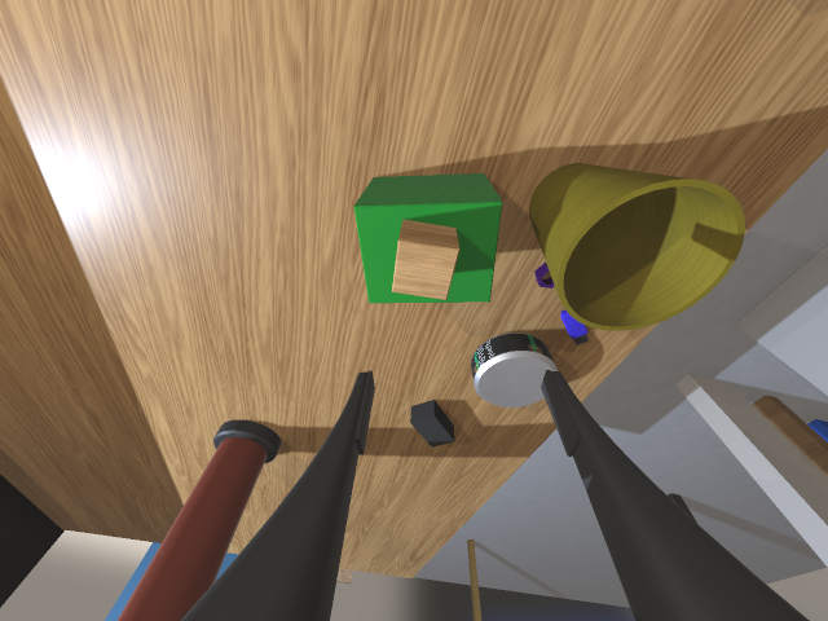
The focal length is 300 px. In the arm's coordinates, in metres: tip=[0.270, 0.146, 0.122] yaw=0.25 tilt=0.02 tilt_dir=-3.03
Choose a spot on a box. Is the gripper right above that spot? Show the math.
Box: at (436, 207)
Spot straight below the gripper: (448, 283)
Gap right in the image: about -0.007 m
Gap up in the image: about 0.031 m
Image right, in the arm's axes = (cos(yaw), sin(yaw)) = (cos(0.25), sin(0.25)) = (0.969, 0.247)
Image up, in the arm's axes = (-sin(yaw), cos(yaw)) = (-0.247, 0.969)
Move = gap right * image right + gap up * image up = -0.007 * (0.969, 0.247) + 0.031 * (-0.247, 0.969) = (-0.014, 0.028) m
Target = tip + move = (0.270, 0.146) + (-0.014, 0.028) = (0.256, 0.174) m
Length of the move = sqrt((-0.014)^2 + 0.028^2) = 0.031 m
Lined up (within 0.02 m)? 0.031 >= 0.02, so no
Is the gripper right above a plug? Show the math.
Plug: at (575, 327)
Spot straight below the gripper: (448, 283)
Gap right in the image: about 0.132 m
Gap up in the image: about -0.111 m
Image right, in the arm's axes = (cos(yaw), sin(yaw)) = (cos(0.25), sin(0.25)) = (0.969, 0.247)
Image up, in the arm's axes = (-sin(yaw), cos(yaw)) = (-0.247, 0.969)
Move = gap right * image right + gap up * image up = 0.132 * (0.969, 0.247) + (-0.111) * (-0.247, 0.969) = (0.155, -0.075) m
Target = tip + move = (0.270, 0.146) + (0.155, -0.075) = (0.425, 0.071) m
Length of the move = sqrt(0.155^2 + (-0.075)^2) = 0.172 m
Lined up (within 0.02 m)? 0.172 >= 0.02, so no
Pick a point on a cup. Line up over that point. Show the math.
Cup: at (633, 242)
Spot straight below the gripper: (448, 283)
Gap right in the image: about 0.126 m
Gap up in the image: about -0.003 m
Image right, in the arm's axes = (cos(yaw), sin(yaw)) = (cos(0.25), sin(0.25)) = (0.969, 0.247)
Image up, in the arm's axes = (-sin(yaw), cos(yaw)) = (-0.247, 0.969)
Move = gap right * image right + gap up * image up = 0.126 * (0.969, 0.247) + (-0.003) * (-0.247, 0.969) = (0.123, 0.028) m
Target = tip + move = (0.270, 0.146) + (0.123, 0.028) = (0.393, 0.174) m
Length of the move = sqrt(0.123^2 + 0.028^2) = 0.126 m
Lined up already (within 0.02 m)? 0.126 >= 0.02, so no
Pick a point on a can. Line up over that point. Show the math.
Can: at (511, 369)
Spot straight below the gripper: (448, 283)
Gap right in the image: about 0.068 m
Gap up in the image: about -0.140 m
Image right, in the arm's axes = (cos(yaw), sin(yaw)) = (cos(0.25), sin(0.25)) = (0.969, 0.247)
Image up, in the arm's axes = (-sin(yaw), cos(yaw)) = (-0.247, 0.969)
Move = gap right * image right + gap up * image up = 0.068 * (0.969, 0.247) + (-0.140) * (-0.247, 0.969) = (0.100, -0.119) m
Target = tip + move = (0.270, 0.146) + (0.100, -0.119) = (0.370, 0.027) m
Length of the move = sqrt(0.100^2 + (-0.119)^2) = 0.155 m
Lined up already (within 0.02 m)? 0.155 >= 0.02, so no
